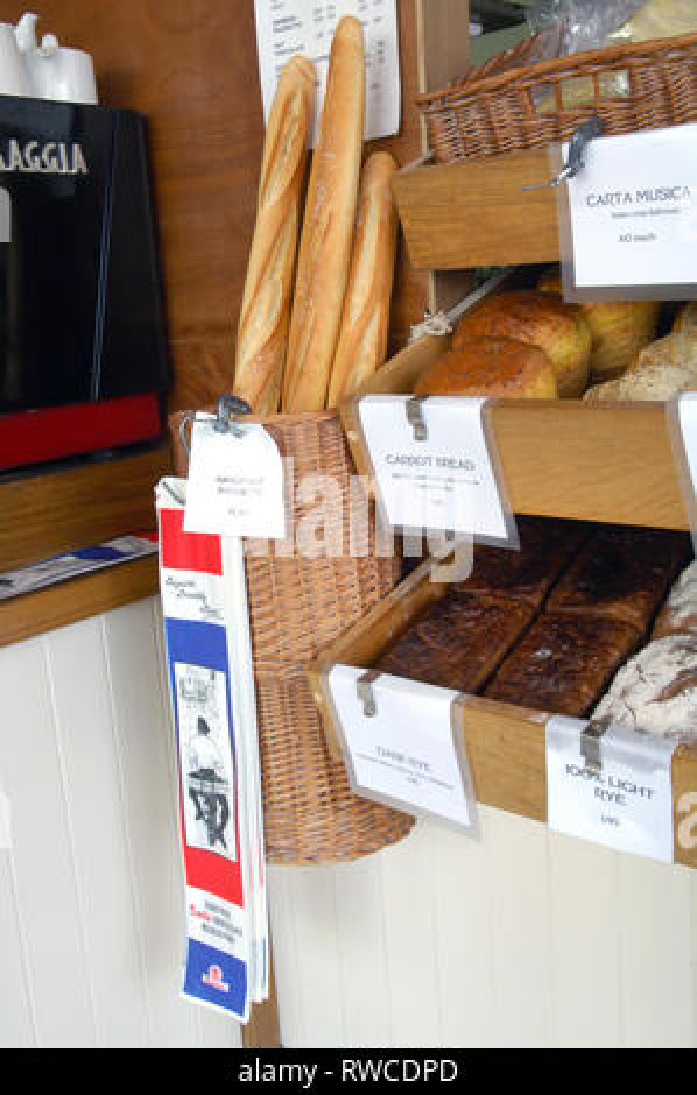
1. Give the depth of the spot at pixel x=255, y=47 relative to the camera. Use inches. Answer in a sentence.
The estimated depth of the spot at pixel x=255, y=47 from the camera is 61 inches.
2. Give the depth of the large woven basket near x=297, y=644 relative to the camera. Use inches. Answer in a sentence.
The estimated depth of the large woven basket near x=297, y=644 from the camera is 55 inches.
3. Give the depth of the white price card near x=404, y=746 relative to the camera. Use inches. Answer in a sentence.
The estimated depth of the white price card near x=404, y=746 from the camera is 50 inches.
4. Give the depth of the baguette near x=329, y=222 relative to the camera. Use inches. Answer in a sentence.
The estimated depth of the baguette near x=329, y=222 from the camera is 54 inches.
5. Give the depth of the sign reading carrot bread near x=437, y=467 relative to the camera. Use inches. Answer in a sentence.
The estimated depth of the sign reading carrot bread near x=437, y=467 from the camera is 48 inches.
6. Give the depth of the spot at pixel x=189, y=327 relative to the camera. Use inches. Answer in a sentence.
The estimated depth of the spot at pixel x=189, y=327 from the camera is 69 inches.
